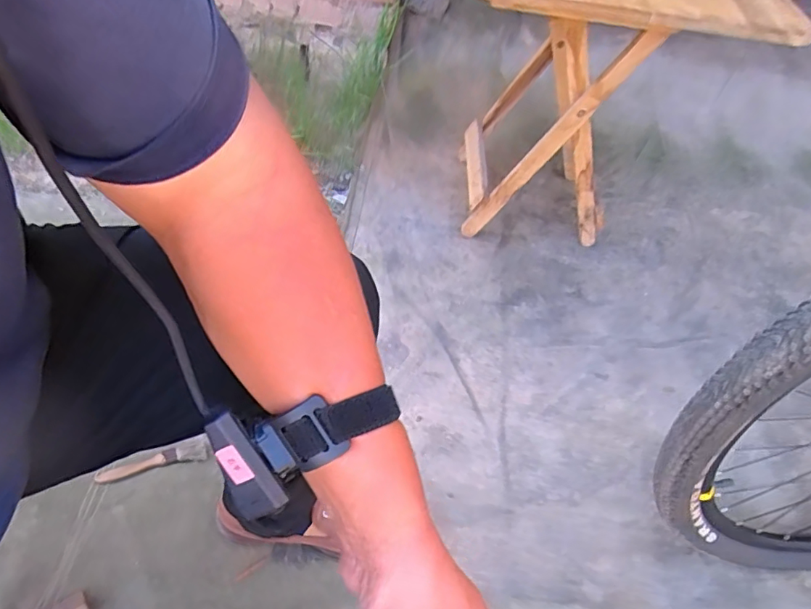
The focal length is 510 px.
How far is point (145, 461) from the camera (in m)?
0.74
